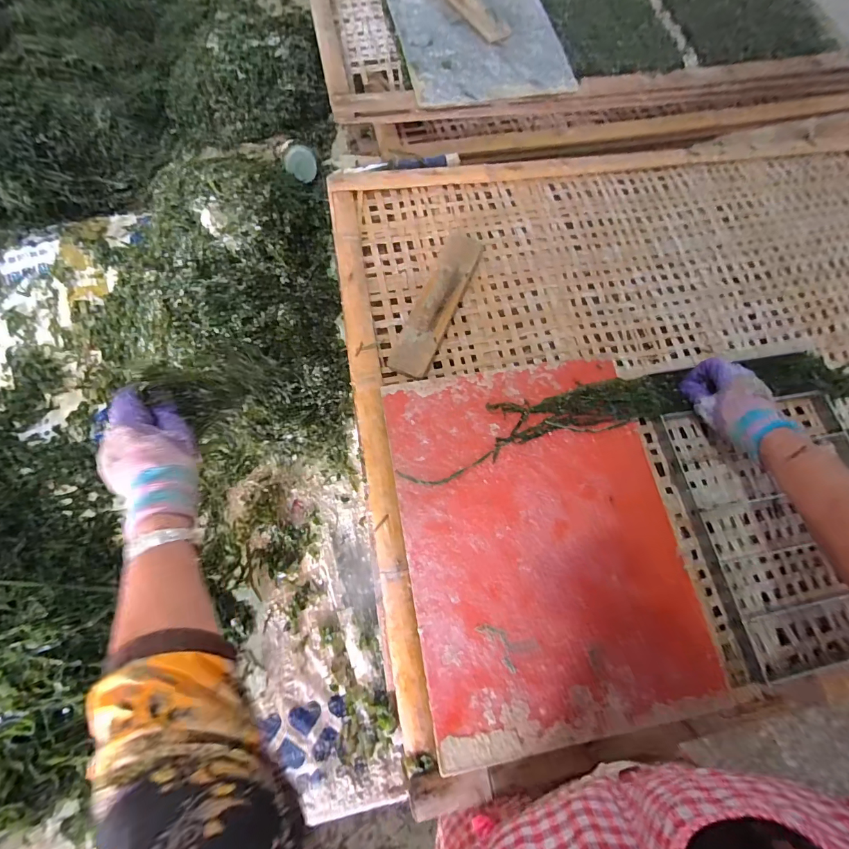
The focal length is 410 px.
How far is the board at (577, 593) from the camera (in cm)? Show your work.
Endpoints: (499, 371), (588, 740)
Real span ≈ 42.7 cm
Apparent span = sqrt((588 - 499)^2 + (740 - 371)^2) = 380 px
Distance = focal length * real span / apparent span = 410 * 42.7 / 380 = 46.1 cm
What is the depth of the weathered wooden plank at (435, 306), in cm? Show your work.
Endpoints: (471, 237), (401, 375)
Real span ≈ 20.7 cm
Apparent span = sqrt((471 - 401)^2 + (375 - 237)^2) = 155 px
Distance = focal length * real span / apparent span = 410 * 20.7 / 155 = 54.8 cm
